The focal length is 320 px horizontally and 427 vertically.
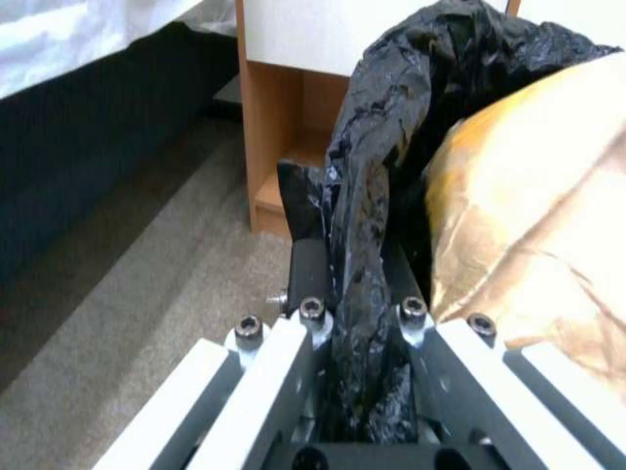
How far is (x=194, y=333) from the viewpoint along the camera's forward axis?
53.2 cm

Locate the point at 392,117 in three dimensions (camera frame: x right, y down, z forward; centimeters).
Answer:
(2.6, -2.9, 10.3)

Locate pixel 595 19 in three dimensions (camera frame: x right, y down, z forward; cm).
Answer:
(35.9, -20.4, 40.0)

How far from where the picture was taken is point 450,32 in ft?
0.391

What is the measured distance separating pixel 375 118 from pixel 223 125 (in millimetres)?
962

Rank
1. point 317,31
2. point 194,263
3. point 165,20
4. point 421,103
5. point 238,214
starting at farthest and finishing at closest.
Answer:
point 238,214
point 194,263
point 317,31
point 165,20
point 421,103

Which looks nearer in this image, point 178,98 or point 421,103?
point 421,103

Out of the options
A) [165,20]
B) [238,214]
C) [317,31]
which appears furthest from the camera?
[238,214]

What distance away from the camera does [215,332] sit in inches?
21.02

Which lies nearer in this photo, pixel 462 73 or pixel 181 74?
pixel 462 73

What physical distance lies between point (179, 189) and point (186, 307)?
11.59 inches

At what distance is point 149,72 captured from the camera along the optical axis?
0.472 m

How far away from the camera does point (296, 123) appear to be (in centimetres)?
80.3

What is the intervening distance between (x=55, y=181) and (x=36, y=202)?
27 millimetres

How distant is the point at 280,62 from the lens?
0.499 meters

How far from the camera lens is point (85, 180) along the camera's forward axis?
15.79 inches

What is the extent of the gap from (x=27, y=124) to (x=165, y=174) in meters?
0.500

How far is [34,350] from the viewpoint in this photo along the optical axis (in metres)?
0.497

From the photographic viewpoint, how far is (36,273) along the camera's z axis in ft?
1.939

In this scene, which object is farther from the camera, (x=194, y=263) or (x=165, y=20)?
(x=194, y=263)

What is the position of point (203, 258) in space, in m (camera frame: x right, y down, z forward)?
(-0.218, 0.035, 0.638)

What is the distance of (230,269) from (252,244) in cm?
6.8

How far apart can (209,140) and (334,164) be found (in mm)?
895
